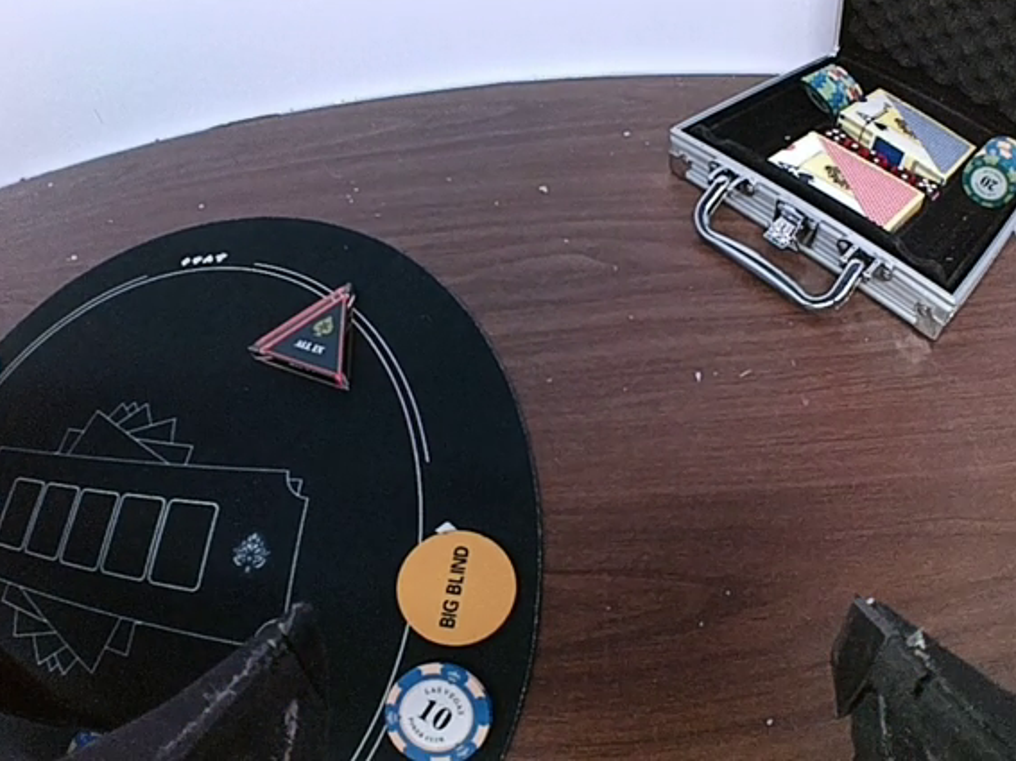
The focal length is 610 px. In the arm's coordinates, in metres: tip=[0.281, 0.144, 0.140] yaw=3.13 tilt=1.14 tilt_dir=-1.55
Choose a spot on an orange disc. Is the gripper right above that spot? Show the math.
Orange disc: at (457, 577)
Going straight down, the gripper lands at: (615, 714)
Offset right in the picture ≈ -0.061 m
Offset up in the picture ≈ 0.053 m
Picture right, in the arm's axes = (cos(yaw), sin(yaw)) = (cos(3.13), sin(3.13)) = (-1.000, 0.012)
Picture up, in the arm's axes = (-sin(yaw), cos(yaw)) = (-0.012, -1.000)
Move = offset right × picture right + offset up × picture up = -0.061 × (-1.000, 0.012) + 0.053 × (-0.012, -1.000) = (0.060, -0.054) m
Target = tip + move = (0.281, 0.144) + (0.060, -0.054) = (0.341, 0.090) m
Length of the move = √(0.060² + (-0.054)²) = 0.081 m
Lined up (within 0.02 m)? 0.081 ≥ 0.02, so no
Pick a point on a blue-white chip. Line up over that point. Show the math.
Blue-white chip: at (438, 708)
Going straight down, the gripper lands at: (615, 714)
Offset right in the picture ≈ -0.064 m
Offset up in the picture ≈ 0.000 m
Picture right, in the arm's axes = (cos(yaw), sin(yaw)) = (cos(3.13), sin(3.13)) = (-1.000, 0.012)
Picture up, in the arm's axes = (-sin(yaw), cos(yaw)) = (-0.012, -1.000)
Move = offset right × picture right + offset up × picture up = -0.064 × (-1.000, 0.012) + 0.000 × (-0.012, -1.000) = (0.064, -0.001) m
Target = tip + move = (0.281, 0.144) + (0.064, -0.001) = (0.345, 0.143) m
Length of the move = √(0.064² + (-0.001)²) = 0.064 m
Lined up before moving (within 0.02 m)? 0.064 ≥ 0.02, so no
